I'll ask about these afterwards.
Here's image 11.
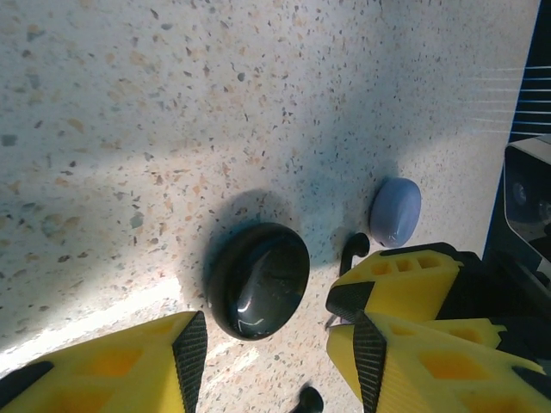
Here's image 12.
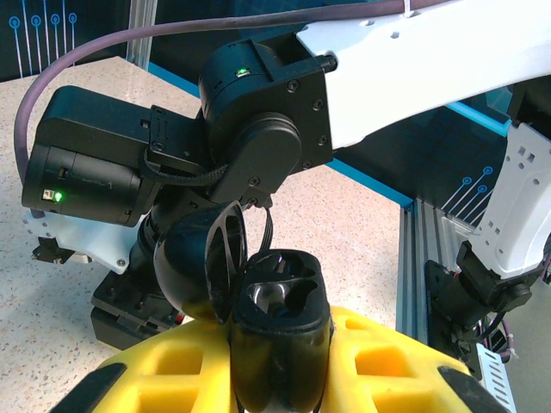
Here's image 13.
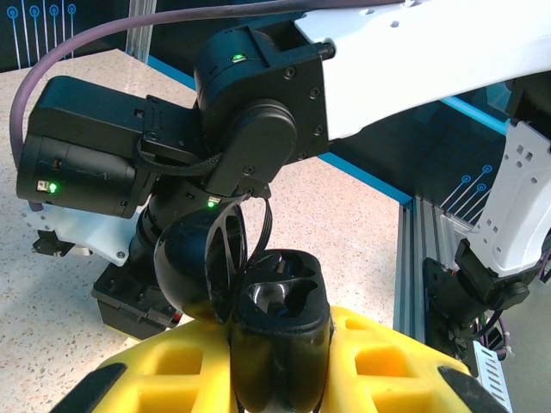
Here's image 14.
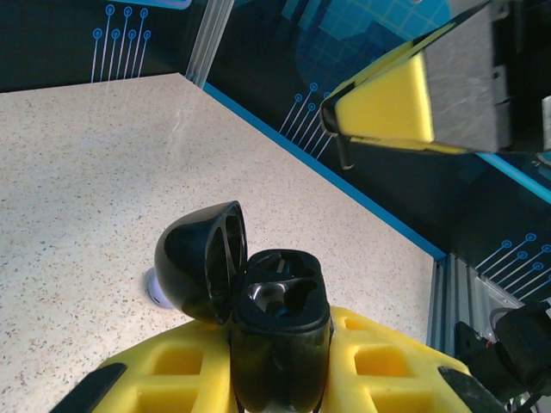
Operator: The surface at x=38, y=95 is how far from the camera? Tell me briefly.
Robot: 19.9 inches.
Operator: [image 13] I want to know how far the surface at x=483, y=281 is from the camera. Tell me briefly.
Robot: 16.6 inches or so.
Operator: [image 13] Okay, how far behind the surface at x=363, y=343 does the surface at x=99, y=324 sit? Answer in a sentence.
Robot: I'd say 9.7 inches.
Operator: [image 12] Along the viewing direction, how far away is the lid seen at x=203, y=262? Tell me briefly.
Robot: Estimated at 2.8 inches.
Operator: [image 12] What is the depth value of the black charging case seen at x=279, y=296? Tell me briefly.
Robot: About 3.2 inches.
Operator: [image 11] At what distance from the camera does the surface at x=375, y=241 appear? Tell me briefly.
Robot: About 9.6 inches.
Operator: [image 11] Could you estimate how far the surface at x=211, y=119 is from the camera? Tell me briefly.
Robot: Maybe 4.6 inches.
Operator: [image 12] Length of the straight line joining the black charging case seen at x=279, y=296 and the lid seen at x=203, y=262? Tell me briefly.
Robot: approx 0.8 inches
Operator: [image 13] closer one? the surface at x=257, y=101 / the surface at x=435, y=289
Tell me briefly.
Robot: Going with the surface at x=257, y=101.
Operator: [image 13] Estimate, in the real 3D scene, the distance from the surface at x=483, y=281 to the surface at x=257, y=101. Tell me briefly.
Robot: Around 16.0 inches, point to point.
